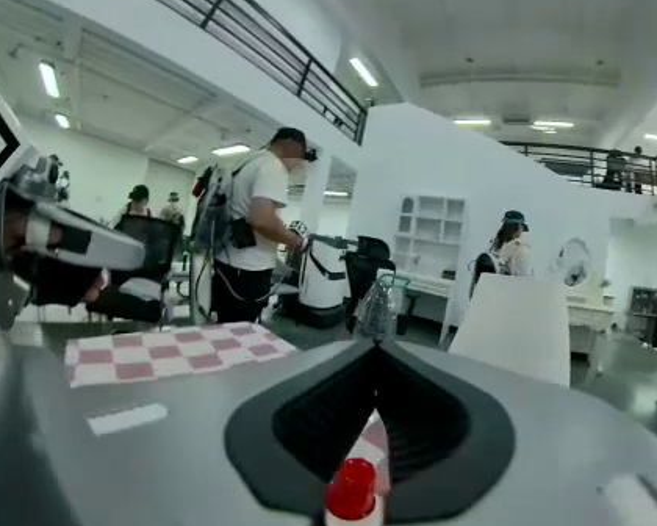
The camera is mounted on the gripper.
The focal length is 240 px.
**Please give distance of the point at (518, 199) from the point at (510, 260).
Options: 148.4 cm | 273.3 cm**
148.4 cm

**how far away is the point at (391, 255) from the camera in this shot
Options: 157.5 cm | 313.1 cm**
313.1 cm

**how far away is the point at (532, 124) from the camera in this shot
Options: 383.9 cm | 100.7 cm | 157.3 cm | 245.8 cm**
383.9 cm

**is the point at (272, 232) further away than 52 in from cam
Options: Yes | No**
No

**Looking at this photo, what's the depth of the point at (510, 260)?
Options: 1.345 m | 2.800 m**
1.345 m

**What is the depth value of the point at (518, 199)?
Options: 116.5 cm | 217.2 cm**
217.2 cm

